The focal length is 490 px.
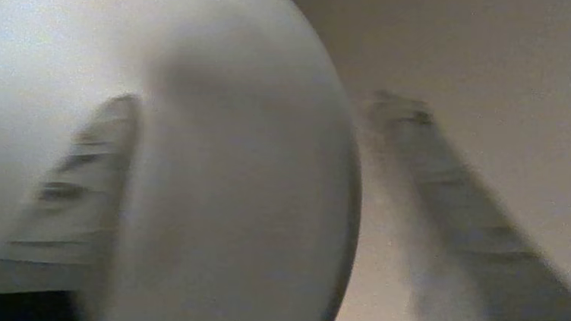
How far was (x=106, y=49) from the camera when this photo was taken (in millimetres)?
111

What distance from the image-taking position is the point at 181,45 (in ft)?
0.362

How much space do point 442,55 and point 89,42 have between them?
11.2cm

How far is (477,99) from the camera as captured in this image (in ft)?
0.543

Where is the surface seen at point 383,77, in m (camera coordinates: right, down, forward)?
(0.031, -0.027, 0.163)

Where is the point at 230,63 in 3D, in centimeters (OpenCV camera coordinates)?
(-1.3, -2.2, 11.0)

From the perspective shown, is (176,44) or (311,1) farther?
(311,1)

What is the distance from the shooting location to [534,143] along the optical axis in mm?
166

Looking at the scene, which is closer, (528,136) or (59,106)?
(59,106)

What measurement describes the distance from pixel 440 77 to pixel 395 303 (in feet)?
0.239

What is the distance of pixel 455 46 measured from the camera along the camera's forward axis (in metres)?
0.167

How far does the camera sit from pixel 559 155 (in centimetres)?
16.6

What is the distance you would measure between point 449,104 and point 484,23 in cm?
3.1

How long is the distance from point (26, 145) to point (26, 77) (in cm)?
1.7

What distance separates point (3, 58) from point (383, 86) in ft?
0.369

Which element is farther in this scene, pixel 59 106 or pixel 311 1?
pixel 311 1

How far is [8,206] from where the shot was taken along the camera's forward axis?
11.2 centimetres

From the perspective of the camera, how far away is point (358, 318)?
155mm

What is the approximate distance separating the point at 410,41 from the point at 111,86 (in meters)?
0.099

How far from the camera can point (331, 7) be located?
0.535ft

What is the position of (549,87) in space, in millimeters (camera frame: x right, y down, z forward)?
(84, -24, 168)
